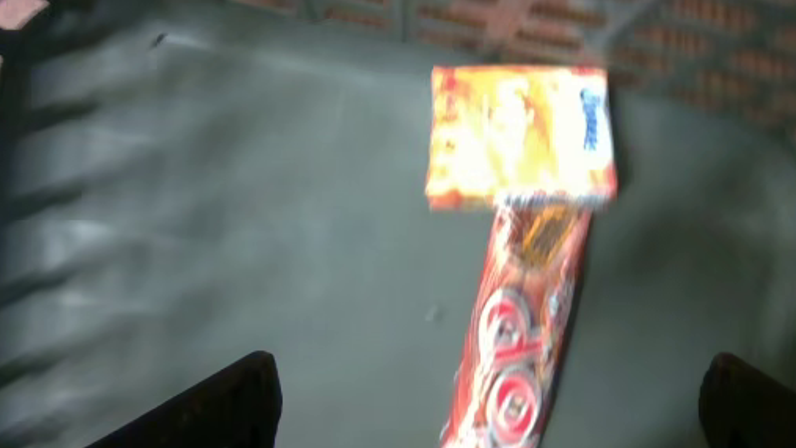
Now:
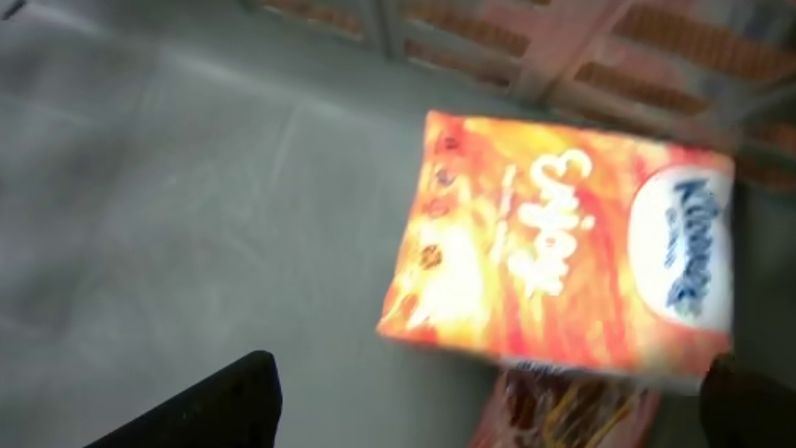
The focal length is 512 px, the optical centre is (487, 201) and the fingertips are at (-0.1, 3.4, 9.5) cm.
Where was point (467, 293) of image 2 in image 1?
[472, 161]
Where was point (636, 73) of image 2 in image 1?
[547, 29]
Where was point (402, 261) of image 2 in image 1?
[433, 152]
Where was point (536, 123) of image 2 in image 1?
[494, 65]
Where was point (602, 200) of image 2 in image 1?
[536, 105]
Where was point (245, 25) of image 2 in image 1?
[311, 33]
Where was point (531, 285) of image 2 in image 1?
[506, 153]
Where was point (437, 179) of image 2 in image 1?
[445, 104]
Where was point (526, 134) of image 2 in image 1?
[490, 73]
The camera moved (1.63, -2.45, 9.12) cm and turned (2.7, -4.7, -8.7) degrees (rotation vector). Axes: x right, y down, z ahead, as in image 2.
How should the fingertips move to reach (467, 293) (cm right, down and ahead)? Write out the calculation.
In image 1: (472, 161)
Lens distortion: small
With the camera's turn undone = (472, 161) rotated by (-2.7, 4.7, 8.7) degrees = (518, 186)
Parallax in y = 186 - 293 = -107 px
Pixels from centre = 186 - 201 = -15 px
Depth = (focal length · move down - pixels from centre · move ahead) / parallax = (512 · (-2.45) - (-15) · 9.12) / (-107) = (-1254.4 - (-136.8)) / (-107) = -1117.6 / (-107) = 10.4 cm
Right of the camera = (x - centre x) · depth / focal length = (467 - 487) · 10.4 / 512 = -0.4 cm
Down from the camera = (y - centre y) · depth / focal length = (293 - 201) · 10.4 / 512 = 1.9 cm
Offset = (right, down, depth) - fingertips = (-0.4, 1.9, 10.4) - (-0.1, 3.4, 9.5) = (-0.3, -1.5, 0.9) cm
Would the fingertips close on that exact spot? maybe
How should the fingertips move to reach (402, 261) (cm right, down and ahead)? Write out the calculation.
In image 1: (433, 152)
Lens distortion: small
With the camera's turn undone = (433, 152) rotated by (-2.7, 4.7, 8.7) degrees = (481, 172)
Parallax in y = 172 - 261 = -89 px
Pixels from centre = 172 - 201 = -29 px
Depth = (focal length · move down - pixels from centre · move ahead) / parallax = (512 · (-2.45) - (-29) · 9.12) / (-89) = (-1254.4 - (-264.48)) / (-89) = -989.92 / (-89) = 11.1 cm
Right of the camera = (x - centre x) · depth / focal length = (402 - 487) · 11.1 / 512 = -1.8 cm
Down from the camera = (y - centre y) · depth / focal length = (261 - 201) · 11.1 / 512 = 1.3 cm
Offset = (right, down, depth) - fingertips = (-1.8, 1.3, 11.1) - (-0.1, 3.4, 9.5) = (-1.7, -2.1, 1.6) cm
Would the fingertips close on that exact spot? no
